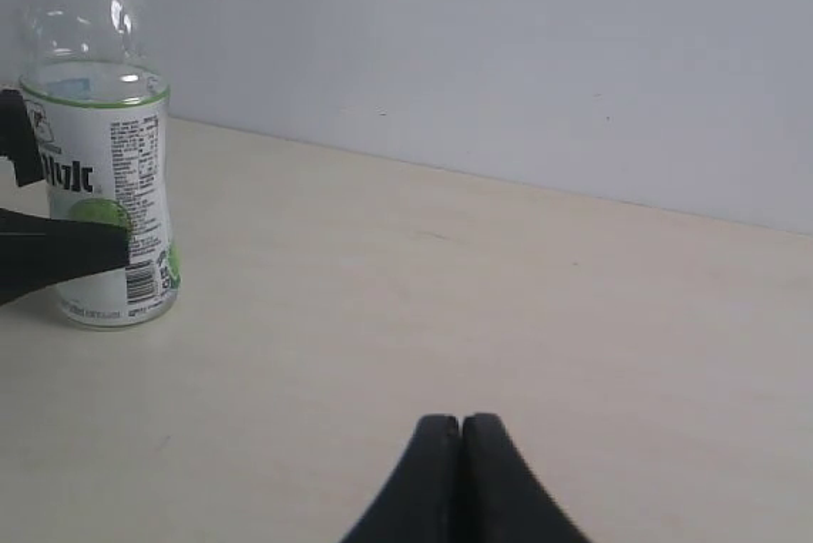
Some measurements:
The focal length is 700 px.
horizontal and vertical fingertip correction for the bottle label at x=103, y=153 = left 15.7 centimetres, up 1.1 centimetres
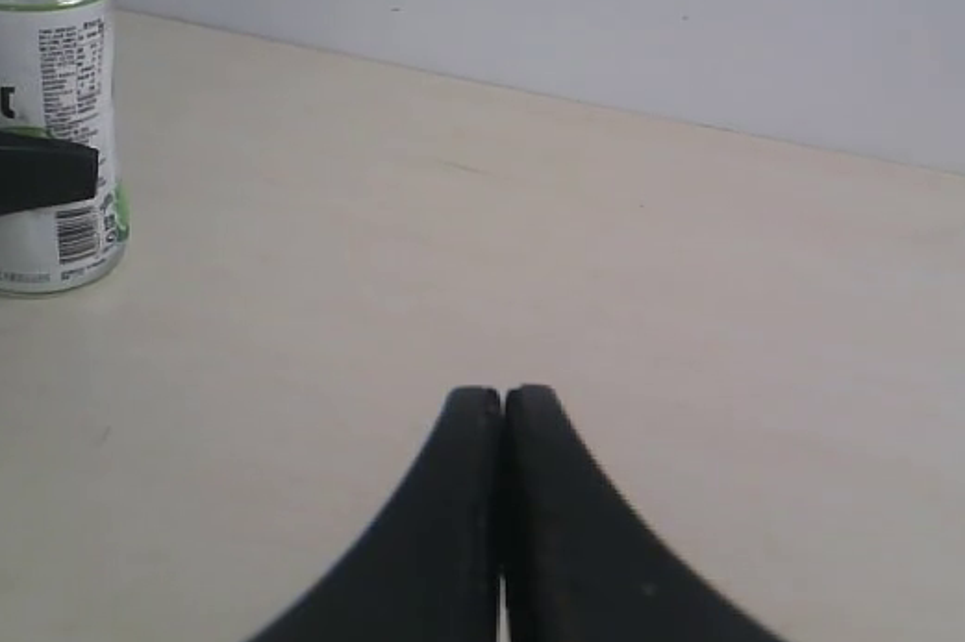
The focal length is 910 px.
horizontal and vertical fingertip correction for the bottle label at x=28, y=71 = left 16.2 centimetres, up 0.3 centimetres
